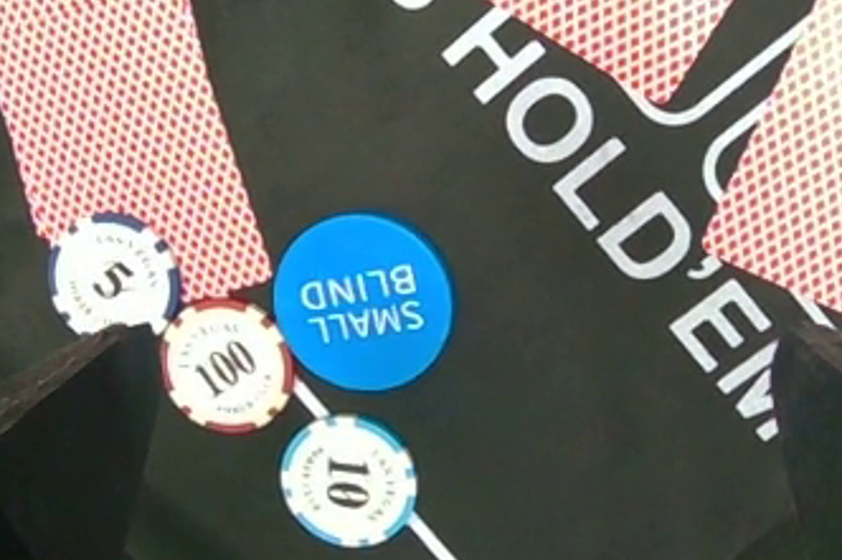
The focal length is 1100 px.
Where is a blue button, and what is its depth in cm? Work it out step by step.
Position in the image: (361, 274)
Opposite edges: (275, 302), (452, 302)
Span in pixels = 452 − 275 = 177 px
True span ≈ 5.0 cm
Distance from the camera = focal length × true span / span in pixels = 1100 × 5.0 / 177 = 31.1 cm
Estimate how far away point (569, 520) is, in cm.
31.0
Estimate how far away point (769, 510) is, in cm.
30.0
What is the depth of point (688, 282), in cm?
29.2
